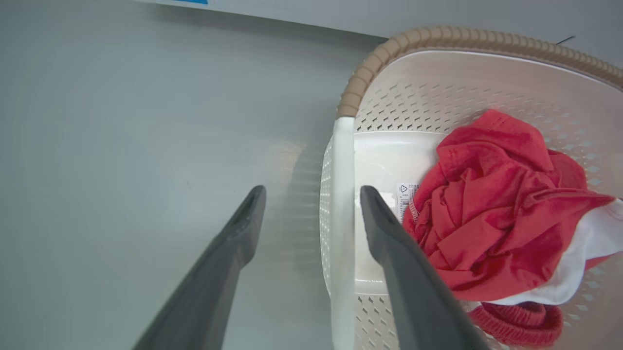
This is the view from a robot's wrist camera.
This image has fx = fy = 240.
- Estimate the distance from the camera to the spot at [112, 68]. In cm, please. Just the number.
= 22.5
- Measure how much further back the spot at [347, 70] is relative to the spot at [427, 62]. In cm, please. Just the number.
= 12.1
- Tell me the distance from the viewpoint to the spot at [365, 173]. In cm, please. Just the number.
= 24.6
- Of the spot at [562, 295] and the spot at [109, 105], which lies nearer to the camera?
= spot at [562, 295]
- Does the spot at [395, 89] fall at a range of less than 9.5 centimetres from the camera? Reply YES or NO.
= NO
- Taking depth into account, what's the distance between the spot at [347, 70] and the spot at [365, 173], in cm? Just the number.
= 12.6
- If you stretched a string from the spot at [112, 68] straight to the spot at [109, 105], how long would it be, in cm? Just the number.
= 3.8
